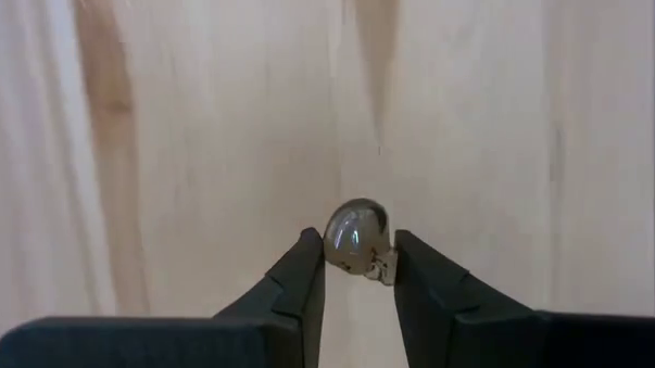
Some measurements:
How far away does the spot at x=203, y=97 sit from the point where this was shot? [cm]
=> It's about 12 centimetres away.
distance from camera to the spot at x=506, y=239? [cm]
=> I'd say 14 centimetres.
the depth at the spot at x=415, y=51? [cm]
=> Roughly 13 centimetres from the viewpoint.
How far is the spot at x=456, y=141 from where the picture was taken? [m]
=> Maybe 0.14 metres.
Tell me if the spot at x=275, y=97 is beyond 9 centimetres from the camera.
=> yes
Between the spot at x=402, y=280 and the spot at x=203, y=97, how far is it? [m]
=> About 0.09 metres, straight-line.
